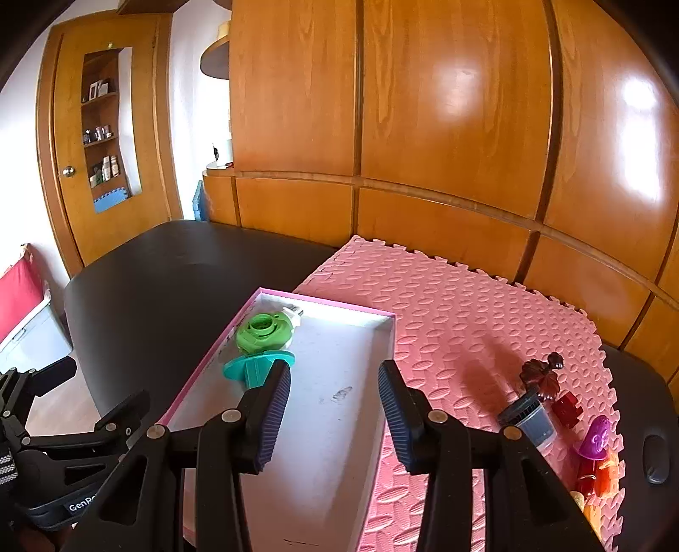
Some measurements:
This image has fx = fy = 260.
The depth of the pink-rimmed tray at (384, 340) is 324 millimeters.
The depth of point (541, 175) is 323 millimeters.
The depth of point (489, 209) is 417 millimeters.
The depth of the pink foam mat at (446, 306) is 389 millimeters.
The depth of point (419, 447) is 68 millimeters.
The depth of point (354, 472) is 193 millimeters.
